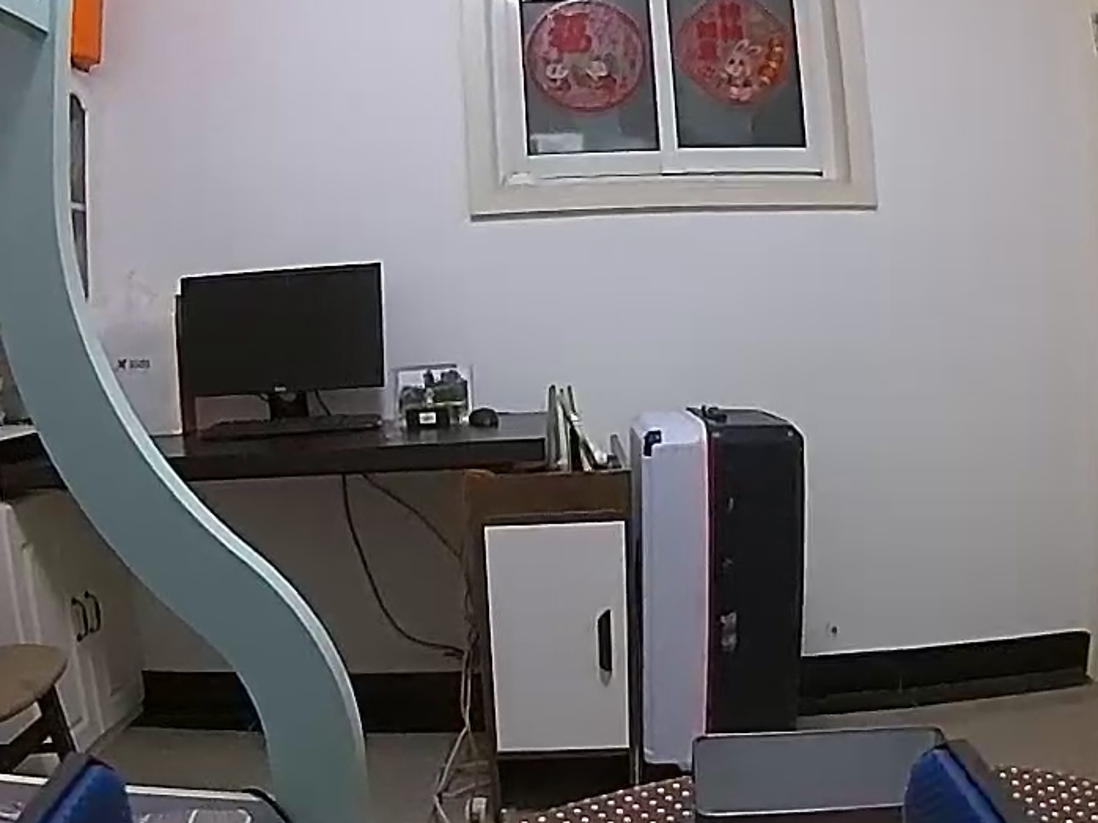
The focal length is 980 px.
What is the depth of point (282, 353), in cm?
225.7
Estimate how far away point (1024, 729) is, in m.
2.119
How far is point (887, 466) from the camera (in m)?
2.372
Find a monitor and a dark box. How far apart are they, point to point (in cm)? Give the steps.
Monitor: at (255, 331), depth ≈ 224.9 cm
Dark box: at (796, 814), depth ≈ 41.9 cm
Difference across the image ≈ 91.4 cm
Depth difference = 224.9 - 41.9 = 183.0 cm
Total distance = √(difference across the image² + depth difference²) = √(91.4² + 183.0²) = 204.6 cm
